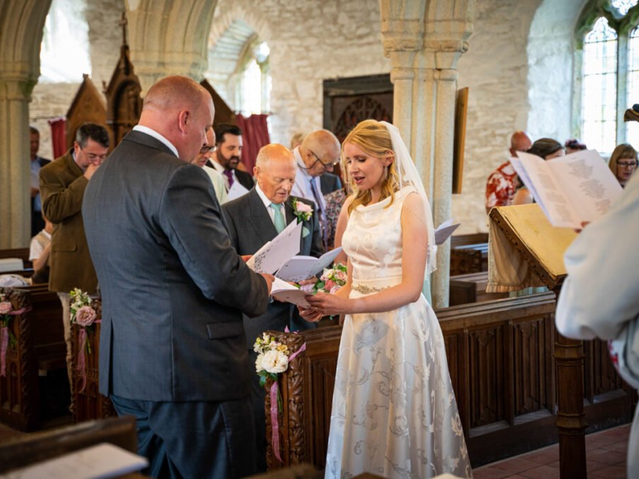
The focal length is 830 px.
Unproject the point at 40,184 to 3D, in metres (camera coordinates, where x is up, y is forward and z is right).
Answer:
(0.37, 5.61, -1.88)

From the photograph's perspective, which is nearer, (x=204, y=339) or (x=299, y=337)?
(x=204, y=339)

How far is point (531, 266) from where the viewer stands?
316 centimetres

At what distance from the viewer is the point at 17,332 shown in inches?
227

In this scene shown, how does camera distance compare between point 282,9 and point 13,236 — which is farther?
point 282,9

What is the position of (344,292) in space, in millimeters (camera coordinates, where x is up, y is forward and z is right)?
(-240, 3795, 112)

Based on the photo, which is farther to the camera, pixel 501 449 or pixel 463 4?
pixel 463 4

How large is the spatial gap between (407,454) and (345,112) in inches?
382

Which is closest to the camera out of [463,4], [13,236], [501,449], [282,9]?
[501,449]

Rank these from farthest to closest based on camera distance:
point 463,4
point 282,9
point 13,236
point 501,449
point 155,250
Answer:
point 282,9 > point 13,236 > point 463,4 > point 501,449 > point 155,250

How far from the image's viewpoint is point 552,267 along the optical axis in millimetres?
3097

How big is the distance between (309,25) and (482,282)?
7355 mm

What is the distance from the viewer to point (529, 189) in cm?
228

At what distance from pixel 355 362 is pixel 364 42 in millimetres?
9568

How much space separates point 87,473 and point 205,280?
110 centimetres

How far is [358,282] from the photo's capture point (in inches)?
144

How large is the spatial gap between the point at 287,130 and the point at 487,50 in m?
3.64

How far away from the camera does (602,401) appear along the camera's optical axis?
210 inches

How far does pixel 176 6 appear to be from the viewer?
28.6 ft

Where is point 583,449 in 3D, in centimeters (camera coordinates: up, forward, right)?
(-86, 340, 108)

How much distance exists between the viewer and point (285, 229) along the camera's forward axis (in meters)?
3.18

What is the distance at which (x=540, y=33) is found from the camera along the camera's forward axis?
11129 mm

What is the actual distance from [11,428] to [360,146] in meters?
3.70
